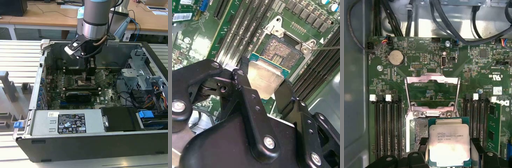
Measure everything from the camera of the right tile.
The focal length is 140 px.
the round coin battery at pixel [396, 57]_width	0.023 m.
distance from camera to the round coin battery at pixel [396, 57]	0.195 m.
the cpu cover at pixel [431, 113] distance to camera	0.197 m.
the round coin battery at pixel [396, 57] to the cpu cover at pixel [431, 113] straight line	0.091 m.
